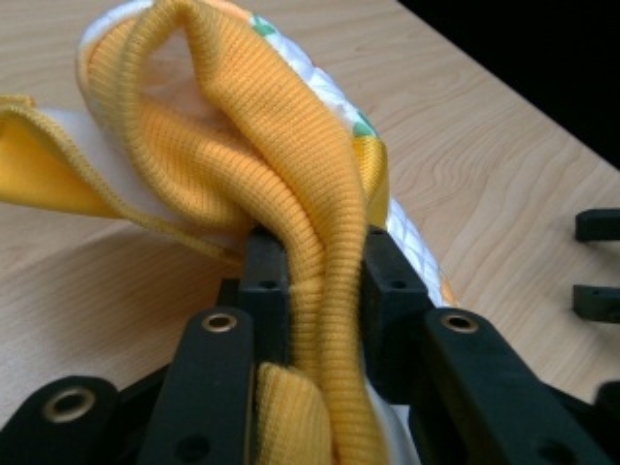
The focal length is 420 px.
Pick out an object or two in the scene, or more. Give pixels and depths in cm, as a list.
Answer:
- yellow ribbing (318,241): 9.6 cm

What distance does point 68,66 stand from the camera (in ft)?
0.842

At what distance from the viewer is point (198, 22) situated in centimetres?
8.4

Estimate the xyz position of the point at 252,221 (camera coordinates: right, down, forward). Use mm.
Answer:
(-15, -3, 107)

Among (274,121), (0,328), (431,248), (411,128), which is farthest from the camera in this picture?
(411,128)

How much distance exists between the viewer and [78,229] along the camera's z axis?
7.80 inches

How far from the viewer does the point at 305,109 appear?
9.4 cm

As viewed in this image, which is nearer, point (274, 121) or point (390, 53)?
point (274, 121)

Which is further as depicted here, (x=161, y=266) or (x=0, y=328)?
(x=161, y=266)

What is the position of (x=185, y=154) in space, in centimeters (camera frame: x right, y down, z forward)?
(-2.9, -1.8, 9.4)

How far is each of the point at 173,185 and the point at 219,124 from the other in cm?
1.8

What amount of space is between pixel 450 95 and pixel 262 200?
33.2cm

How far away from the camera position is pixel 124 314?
183 millimetres

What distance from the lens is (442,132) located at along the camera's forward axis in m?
0.341

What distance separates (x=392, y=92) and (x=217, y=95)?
0.948ft

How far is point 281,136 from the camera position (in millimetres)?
92

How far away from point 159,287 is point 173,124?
0.396 ft

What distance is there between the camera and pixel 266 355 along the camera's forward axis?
0.081 m
